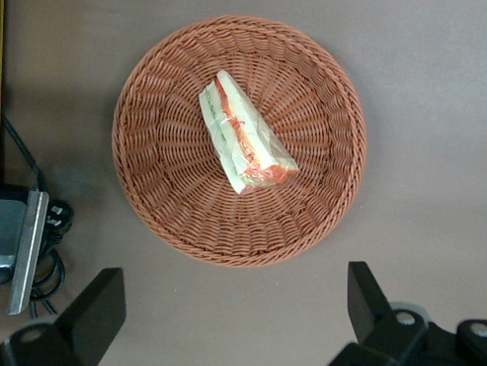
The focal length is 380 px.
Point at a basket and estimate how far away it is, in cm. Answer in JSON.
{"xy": [162, 179], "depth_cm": 49.0}
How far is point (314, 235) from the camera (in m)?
0.458
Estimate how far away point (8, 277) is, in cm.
45.0
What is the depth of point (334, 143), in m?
0.481
